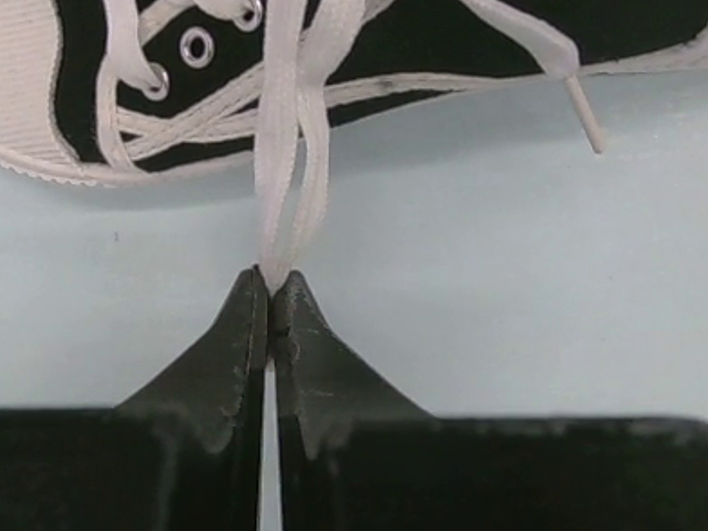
Question: Say whether the spot at <186, 282> is located less than 40 cm from the camera that shot this. Answer in JSON.
Answer: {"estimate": true}

Question: In three-dimensional space, how far apart are the spot at <665, 472> and the spot at <696, 130> (cm)? Answer in JSON.
Answer: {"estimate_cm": 17}

Question: Q: distance between the spot at <660, 443> and the spot at <208, 407> (cm)? Answer in JSON.
Answer: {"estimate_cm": 6}

Question: How far away from the viewer does the spot at <342, 2> sit (cm)? Answer in JSON.
Answer: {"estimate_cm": 11}

Question: What is the Euclidean distance between the spot at <186, 282> and the spot at <71, 315> (cm)? Answer in JSON.
Answer: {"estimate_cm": 5}

Question: which one is more distant the spot at <665, 472> or the spot at <696, 130>
Answer in JSON.
Answer: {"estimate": "spot at <696, 130>"}

